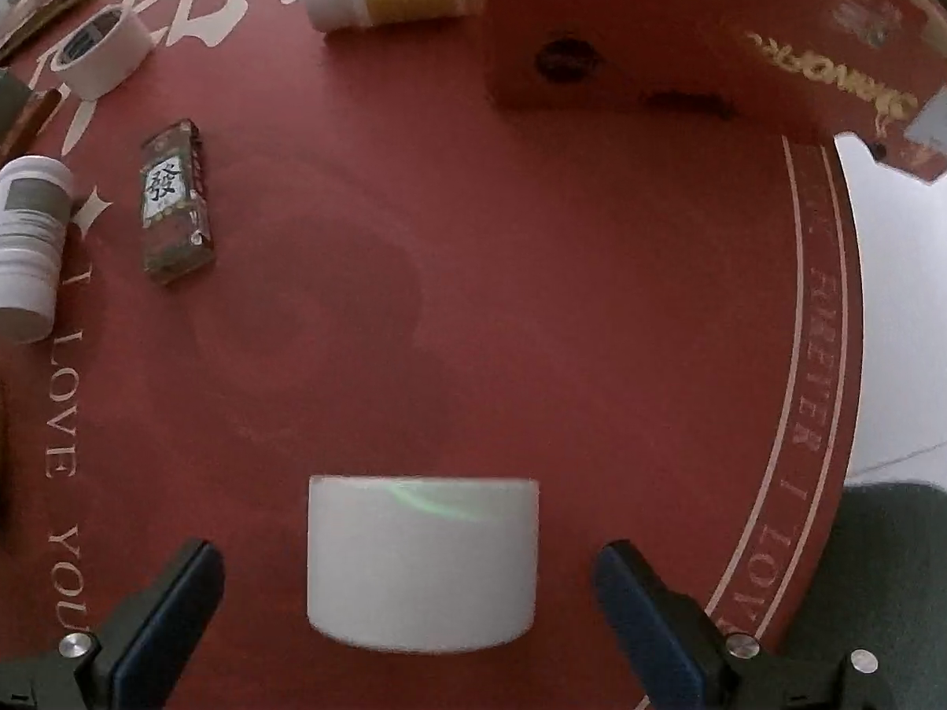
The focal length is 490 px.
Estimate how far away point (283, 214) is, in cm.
14.6
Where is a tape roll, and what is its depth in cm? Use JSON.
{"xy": [104, 49], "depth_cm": 15.2}
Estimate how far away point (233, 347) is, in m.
0.141
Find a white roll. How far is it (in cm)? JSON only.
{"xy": [414, 564], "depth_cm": 8.5}
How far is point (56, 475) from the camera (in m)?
0.144
